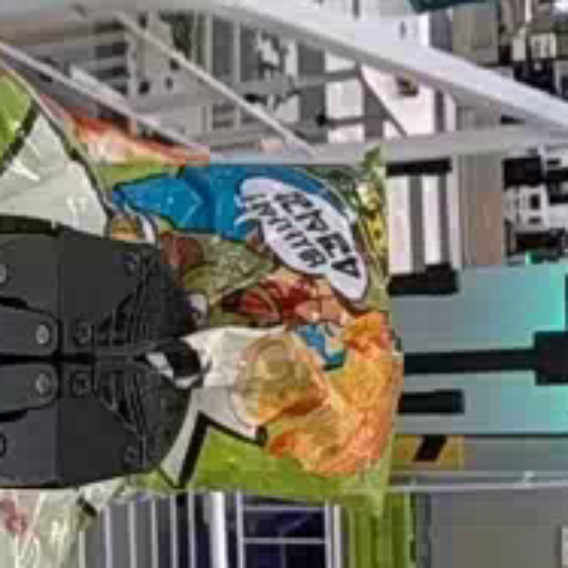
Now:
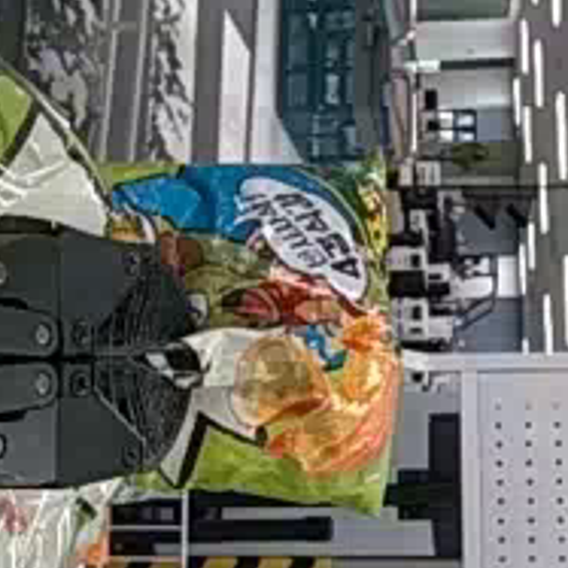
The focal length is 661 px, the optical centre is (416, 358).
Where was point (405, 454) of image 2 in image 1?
[536, 327]
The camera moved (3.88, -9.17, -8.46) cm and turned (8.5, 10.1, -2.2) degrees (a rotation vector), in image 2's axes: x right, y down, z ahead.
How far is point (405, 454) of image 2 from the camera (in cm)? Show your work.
Match in image 1: (536, 327)
Lens distortion: small
With the camera's turn undone = (536, 327) rotated by (-8.5, -10.1, 2.2) degrees = (417, 428)
Shift in y = 428 - 454 = -26 px
Pixels from centre = 428 - 358 = 70 px
Depth = (focal length * move down - pixels from centre * move ahead) / shift = (661 * (-9.17) - 70 * (-8.46)) / (-26) = (-6061.37 - (-592.2)) / (-26) = -5469.17 / (-26) = 210.4 cm
